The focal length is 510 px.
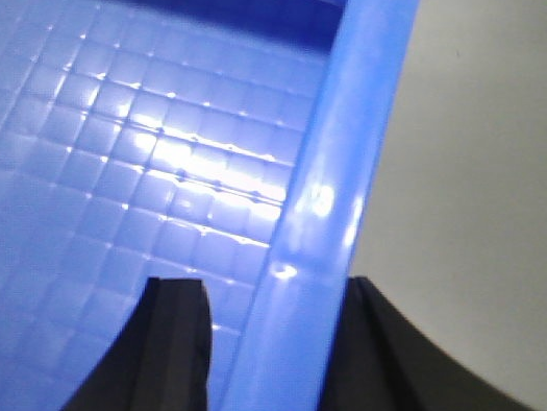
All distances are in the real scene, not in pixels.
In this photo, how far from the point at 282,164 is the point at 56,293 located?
0.418 ft

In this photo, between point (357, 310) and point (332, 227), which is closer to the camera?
point (357, 310)

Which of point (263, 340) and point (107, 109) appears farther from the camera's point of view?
point (107, 109)

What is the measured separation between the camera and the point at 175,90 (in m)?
0.277

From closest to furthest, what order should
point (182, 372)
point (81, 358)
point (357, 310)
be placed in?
point (182, 372) < point (357, 310) < point (81, 358)

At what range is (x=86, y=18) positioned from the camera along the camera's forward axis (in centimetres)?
28.8

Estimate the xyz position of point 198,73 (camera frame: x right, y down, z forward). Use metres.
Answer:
(-0.042, -0.073, 0.280)

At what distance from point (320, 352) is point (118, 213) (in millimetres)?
182

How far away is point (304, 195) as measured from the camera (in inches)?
5.54

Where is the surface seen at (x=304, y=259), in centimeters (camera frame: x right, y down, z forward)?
(0.7, 1.3, 12.6)

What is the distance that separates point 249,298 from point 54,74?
16.4cm

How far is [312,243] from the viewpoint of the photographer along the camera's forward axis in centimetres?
13.0

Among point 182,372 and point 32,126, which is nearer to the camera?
point 182,372

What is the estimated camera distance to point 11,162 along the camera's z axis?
0.868 ft

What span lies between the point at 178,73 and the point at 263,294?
0.607 feet

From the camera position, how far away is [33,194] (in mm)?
260

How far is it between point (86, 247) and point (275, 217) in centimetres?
9.4

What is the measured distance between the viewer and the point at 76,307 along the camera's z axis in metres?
0.244

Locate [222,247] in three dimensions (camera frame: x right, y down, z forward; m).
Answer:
(-0.025, 0.021, 0.255)

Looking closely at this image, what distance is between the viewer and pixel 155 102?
27.5cm

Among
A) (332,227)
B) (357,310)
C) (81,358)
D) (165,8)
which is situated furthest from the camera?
(165,8)

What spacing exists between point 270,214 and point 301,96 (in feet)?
0.221

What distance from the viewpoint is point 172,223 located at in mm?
258
